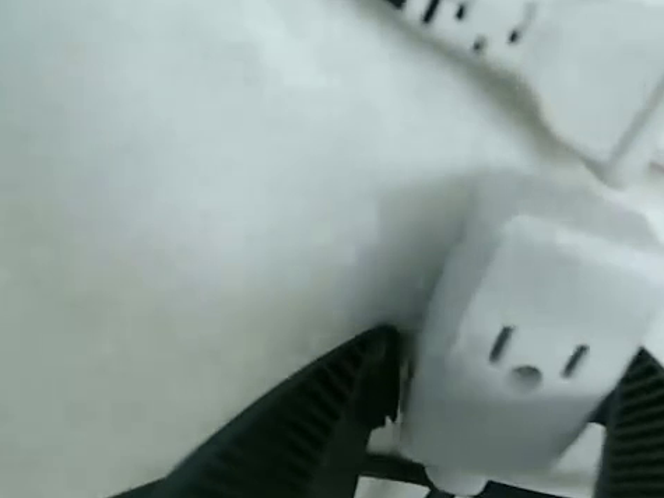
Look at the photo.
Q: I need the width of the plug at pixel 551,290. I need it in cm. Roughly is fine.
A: 3 cm wide.
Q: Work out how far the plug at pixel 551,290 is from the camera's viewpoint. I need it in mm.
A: Close to 91 mm.
